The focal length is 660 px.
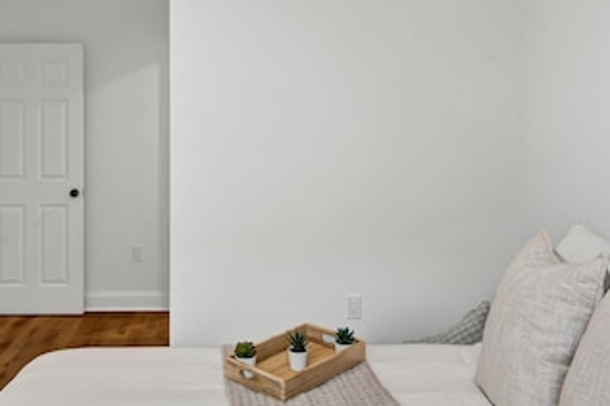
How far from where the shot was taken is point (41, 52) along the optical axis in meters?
4.68

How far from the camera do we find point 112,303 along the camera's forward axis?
5.00 meters

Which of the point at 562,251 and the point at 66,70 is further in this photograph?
the point at 66,70

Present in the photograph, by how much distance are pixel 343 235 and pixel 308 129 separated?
0.56 metres

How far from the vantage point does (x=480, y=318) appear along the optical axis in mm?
2730

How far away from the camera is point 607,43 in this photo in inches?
109

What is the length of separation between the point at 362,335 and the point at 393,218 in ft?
2.01

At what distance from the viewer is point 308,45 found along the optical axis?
3.29m

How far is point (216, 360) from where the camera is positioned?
2.19 metres

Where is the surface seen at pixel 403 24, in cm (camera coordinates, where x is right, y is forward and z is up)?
(48, 338, 90)

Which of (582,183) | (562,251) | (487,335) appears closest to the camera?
(487,335)

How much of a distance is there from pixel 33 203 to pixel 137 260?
0.90m

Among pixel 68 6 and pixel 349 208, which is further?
pixel 68 6

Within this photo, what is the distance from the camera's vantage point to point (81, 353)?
7.25 feet

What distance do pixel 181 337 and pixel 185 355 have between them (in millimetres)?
1078

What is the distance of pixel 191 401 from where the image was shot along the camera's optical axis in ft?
6.02

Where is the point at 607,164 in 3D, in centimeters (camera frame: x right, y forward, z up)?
(117, 281, 16)

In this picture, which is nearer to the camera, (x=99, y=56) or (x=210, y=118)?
(x=210, y=118)

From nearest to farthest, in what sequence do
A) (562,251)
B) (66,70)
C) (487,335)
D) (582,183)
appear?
(487,335)
(562,251)
(582,183)
(66,70)

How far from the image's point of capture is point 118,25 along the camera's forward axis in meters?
4.88

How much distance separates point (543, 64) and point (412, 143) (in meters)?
0.70

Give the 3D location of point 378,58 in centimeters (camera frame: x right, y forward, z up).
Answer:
(36, 336, 73)

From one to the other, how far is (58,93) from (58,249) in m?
1.18
